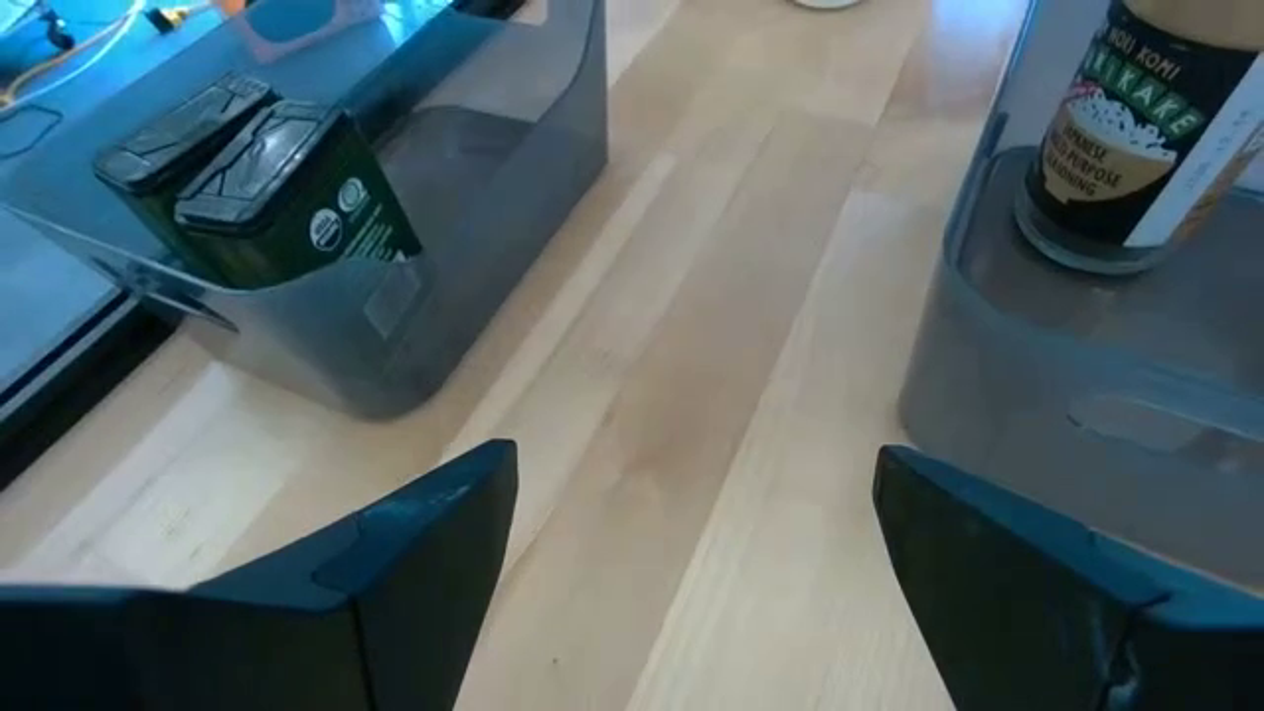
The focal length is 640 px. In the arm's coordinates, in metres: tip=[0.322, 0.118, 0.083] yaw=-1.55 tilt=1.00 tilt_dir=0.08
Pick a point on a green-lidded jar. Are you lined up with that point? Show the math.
Green-lidded jar: pixel (287, 208)
Where the gripper would land if it went straight down: (706, 624)
Offset right in the picture ~ -0.116 m
Offset up in the picture ~ 0.099 m
Picture right, in the arm's axes = (cos(yaw), sin(yaw)) = (cos(-1.55), sin(-1.55)) = (0.021, -1.000)
Picture up, in the arm's axes = (-sin(yaw), cos(yaw)) = (1.000, 0.021)
Move = offset right * picture right + offset up * picture up = -0.116 * (0.021, -1.000) + 0.099 * (1.000, 0.021) = (0.097, 0.118) m
New position = tip + move = (0.322, 0.118) + (0.097, 0.118) = (0.419, 0.236) m
Distance to move = sqrt(0.097**2 + 0.118**2) = 0.153 m
Lined up (within 0.02 m)? 0.153 >= 0.02, so no
